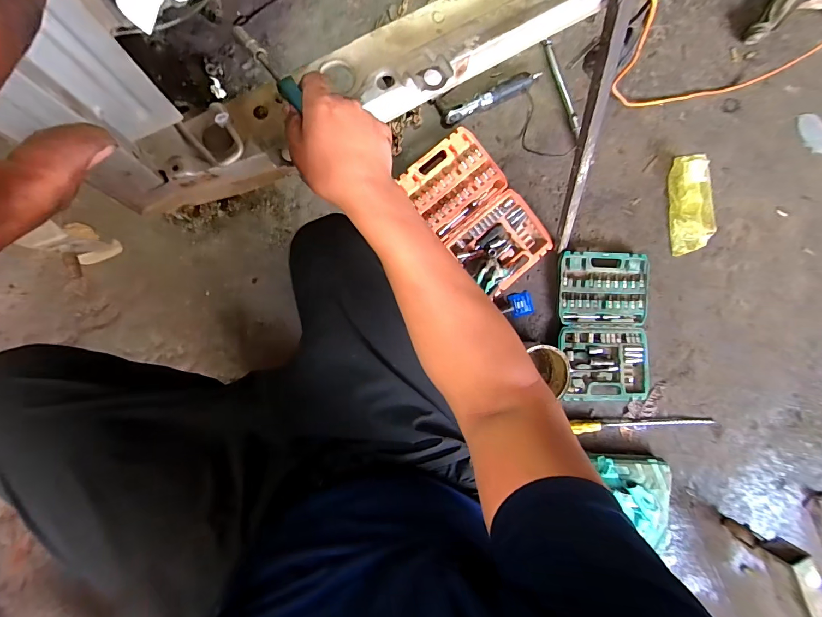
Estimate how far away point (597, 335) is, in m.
1.005
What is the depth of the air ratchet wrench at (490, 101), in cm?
98.7
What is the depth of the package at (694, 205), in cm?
106.2
